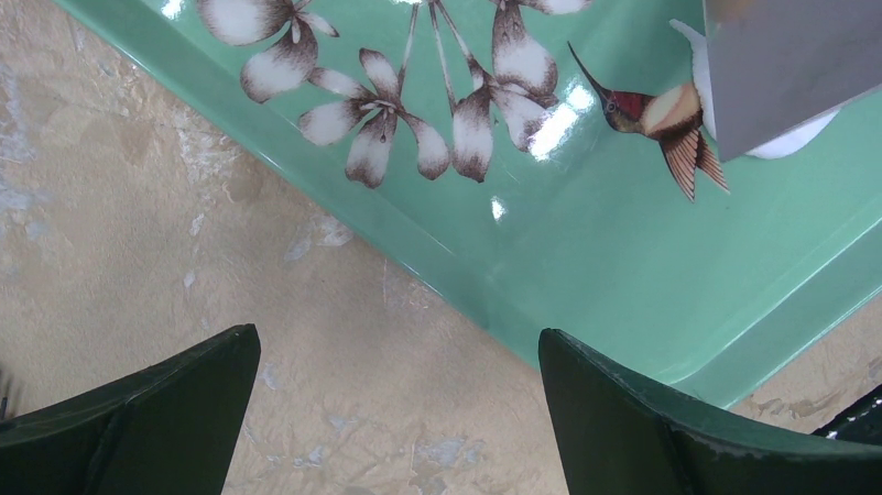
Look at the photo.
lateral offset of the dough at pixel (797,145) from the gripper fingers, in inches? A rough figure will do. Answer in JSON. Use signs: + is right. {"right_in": 6}
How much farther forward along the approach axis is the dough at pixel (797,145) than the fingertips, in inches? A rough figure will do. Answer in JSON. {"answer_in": 3}
